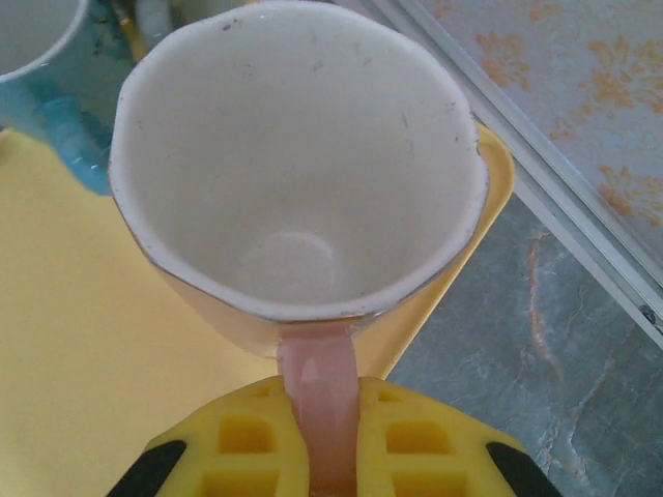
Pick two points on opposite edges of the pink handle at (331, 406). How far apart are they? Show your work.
Actual size ≈ 1.2 cm
Edge pixels: (293, 411), (358, 403)
Size in the image = √((358 − 293)² + (411 − 403)²) = 65 px
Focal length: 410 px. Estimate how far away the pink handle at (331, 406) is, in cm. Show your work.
Distance from the camera = focal length × actual size / size in the image = 410 × 1.2 / 65 = 7.6 cm
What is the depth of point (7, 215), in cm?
24.5
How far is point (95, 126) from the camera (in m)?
0.177
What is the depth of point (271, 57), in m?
0.109
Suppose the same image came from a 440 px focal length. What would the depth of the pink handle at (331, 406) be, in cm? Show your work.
Distance from the camera = focal length × actual size / size in the image = 440 × 1.2 / 65 = 8.1 cm
